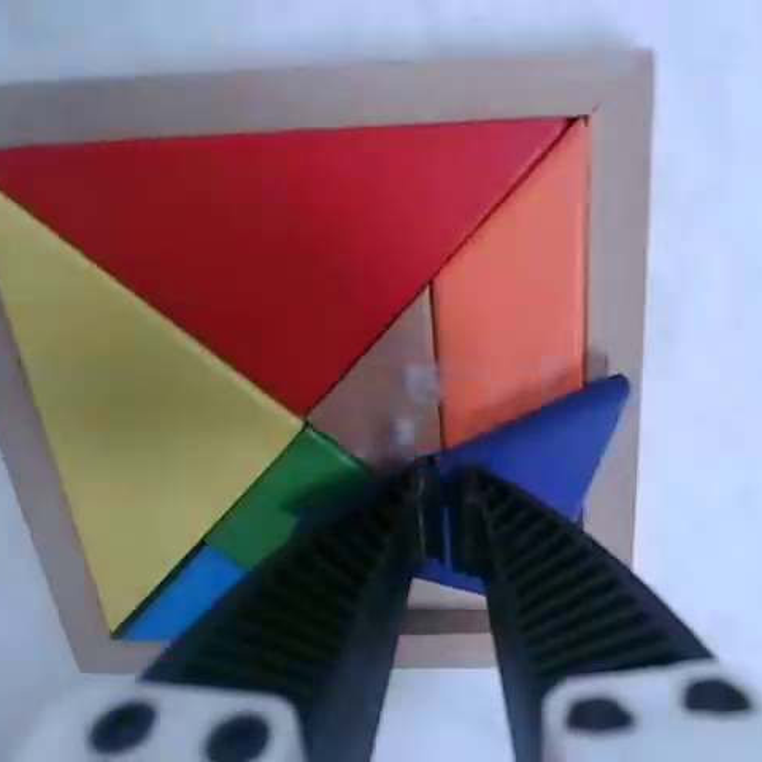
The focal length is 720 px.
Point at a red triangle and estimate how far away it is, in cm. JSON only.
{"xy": [292, 224], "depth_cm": 12.3}
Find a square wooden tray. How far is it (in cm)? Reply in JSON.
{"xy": [619, 237], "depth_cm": 12.4}
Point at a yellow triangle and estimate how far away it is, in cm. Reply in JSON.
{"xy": [116, 396], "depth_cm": 13.8}
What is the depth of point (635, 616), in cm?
9.1
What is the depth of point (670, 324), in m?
0.137
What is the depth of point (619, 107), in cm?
11.5
